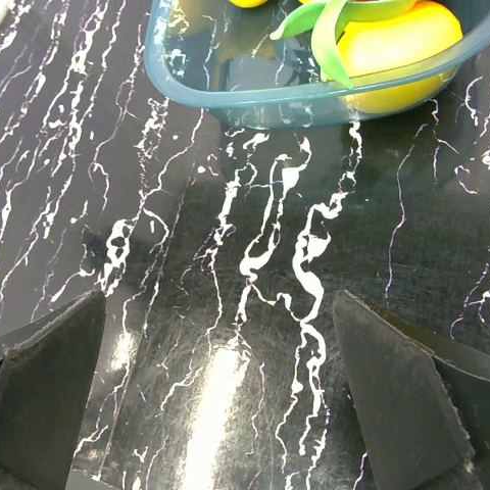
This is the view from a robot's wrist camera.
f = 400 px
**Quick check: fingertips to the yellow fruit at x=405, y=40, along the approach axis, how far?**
About 16.6 cm.

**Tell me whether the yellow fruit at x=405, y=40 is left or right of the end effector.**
Right.

